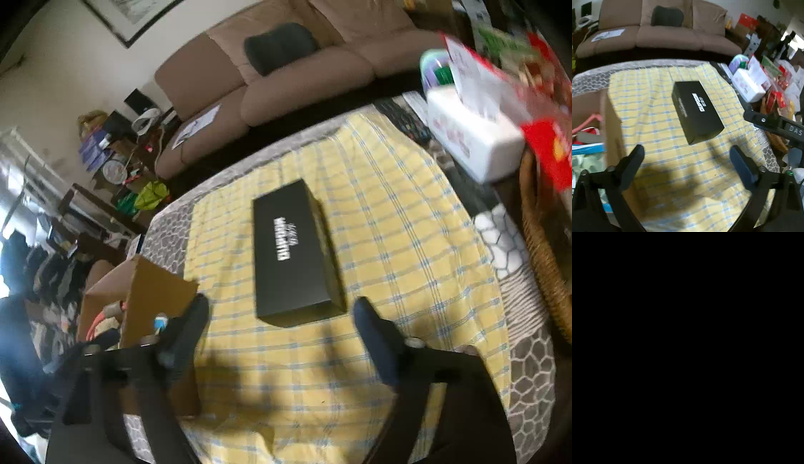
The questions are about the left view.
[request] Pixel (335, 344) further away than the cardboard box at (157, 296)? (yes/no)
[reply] no
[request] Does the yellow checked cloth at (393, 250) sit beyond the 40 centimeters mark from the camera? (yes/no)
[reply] no
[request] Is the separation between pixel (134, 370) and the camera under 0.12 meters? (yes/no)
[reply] yes
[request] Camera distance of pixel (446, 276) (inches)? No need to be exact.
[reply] 8 inches
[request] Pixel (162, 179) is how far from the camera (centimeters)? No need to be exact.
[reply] 114 centimeters
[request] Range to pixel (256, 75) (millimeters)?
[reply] 1034 millimeters
